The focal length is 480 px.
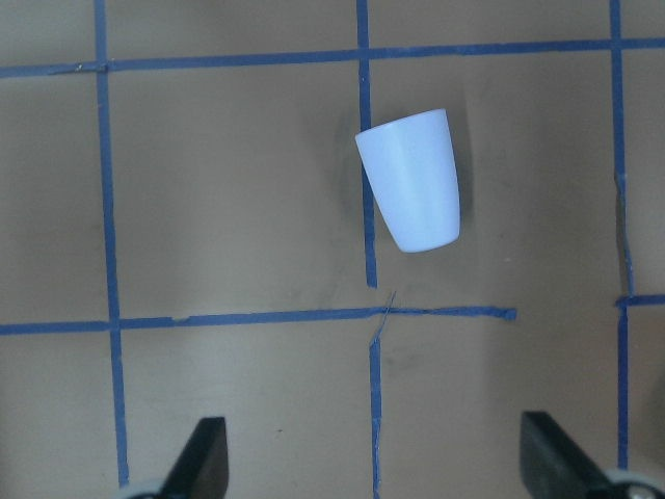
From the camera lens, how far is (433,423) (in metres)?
0.462

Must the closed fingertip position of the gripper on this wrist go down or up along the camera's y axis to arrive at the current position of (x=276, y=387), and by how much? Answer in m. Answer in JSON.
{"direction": "down", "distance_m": 0.071}

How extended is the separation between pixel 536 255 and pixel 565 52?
7.46 inches

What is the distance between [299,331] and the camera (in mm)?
456

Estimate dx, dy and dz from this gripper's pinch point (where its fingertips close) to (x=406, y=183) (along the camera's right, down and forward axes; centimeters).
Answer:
(4.7, -11.2, 22.9)

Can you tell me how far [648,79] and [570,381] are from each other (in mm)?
292

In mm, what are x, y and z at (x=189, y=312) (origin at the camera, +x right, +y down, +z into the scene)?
(-136, 58, 454)

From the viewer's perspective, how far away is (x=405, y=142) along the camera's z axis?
1.246ft

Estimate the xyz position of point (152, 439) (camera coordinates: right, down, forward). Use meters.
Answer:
(-0.174, 0.180, 0.460)

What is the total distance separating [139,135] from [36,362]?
23.6 cm

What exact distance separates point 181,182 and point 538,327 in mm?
363

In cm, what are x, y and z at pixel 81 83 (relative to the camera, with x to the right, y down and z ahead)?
(-23.2, -15.4, 44.3)

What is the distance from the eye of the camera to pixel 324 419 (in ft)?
1.511

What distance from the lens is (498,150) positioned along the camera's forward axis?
45.0 centimetres

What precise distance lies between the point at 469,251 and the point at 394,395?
15.5cm

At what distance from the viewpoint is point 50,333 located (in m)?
0.454

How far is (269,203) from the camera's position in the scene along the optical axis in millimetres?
450

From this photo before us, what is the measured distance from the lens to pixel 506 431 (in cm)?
46.2

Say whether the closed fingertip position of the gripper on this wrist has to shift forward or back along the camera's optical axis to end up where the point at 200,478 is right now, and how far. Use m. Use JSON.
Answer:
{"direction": "back", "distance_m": 0.044}

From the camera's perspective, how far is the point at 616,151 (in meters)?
0.450

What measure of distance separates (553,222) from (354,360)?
0.746 ft

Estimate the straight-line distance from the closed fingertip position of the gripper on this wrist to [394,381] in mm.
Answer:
309
